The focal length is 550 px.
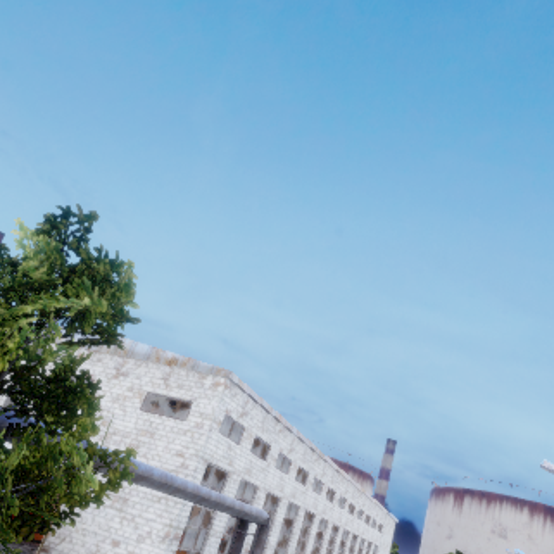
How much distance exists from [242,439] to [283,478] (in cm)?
833

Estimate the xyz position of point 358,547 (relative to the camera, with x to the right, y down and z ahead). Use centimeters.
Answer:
(933, 3059, 6041)

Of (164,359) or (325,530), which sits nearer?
(164,359)

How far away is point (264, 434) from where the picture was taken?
34.3 meters

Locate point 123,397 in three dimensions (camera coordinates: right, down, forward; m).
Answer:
(-8.04, 6.69, 30.72)

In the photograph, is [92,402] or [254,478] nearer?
[92,402]

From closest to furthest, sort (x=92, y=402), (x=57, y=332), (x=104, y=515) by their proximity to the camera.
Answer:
(x=57, y=332)
(x=92, y=402)
(x=104, y=515)

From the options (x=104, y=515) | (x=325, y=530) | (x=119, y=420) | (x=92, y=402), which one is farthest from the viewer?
(x=325, y=530)

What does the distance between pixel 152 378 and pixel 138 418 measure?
2.18 m

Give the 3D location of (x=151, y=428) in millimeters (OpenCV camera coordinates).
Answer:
(-6284, 8007, 29220)

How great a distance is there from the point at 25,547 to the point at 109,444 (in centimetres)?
812

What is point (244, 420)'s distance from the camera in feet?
103

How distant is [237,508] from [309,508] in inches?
953

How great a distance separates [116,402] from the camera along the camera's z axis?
30705 millimetres

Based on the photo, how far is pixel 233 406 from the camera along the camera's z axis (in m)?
30.2

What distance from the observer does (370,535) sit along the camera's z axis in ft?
215

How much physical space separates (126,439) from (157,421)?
1809 millimetres

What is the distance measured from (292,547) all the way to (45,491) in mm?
36398

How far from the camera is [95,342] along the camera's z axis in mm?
10832

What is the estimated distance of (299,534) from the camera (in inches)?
1662

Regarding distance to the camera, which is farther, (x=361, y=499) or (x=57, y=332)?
(x=361, y=499)

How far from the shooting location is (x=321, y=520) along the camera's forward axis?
49.7 m

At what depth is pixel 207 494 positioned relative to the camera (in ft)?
64.5
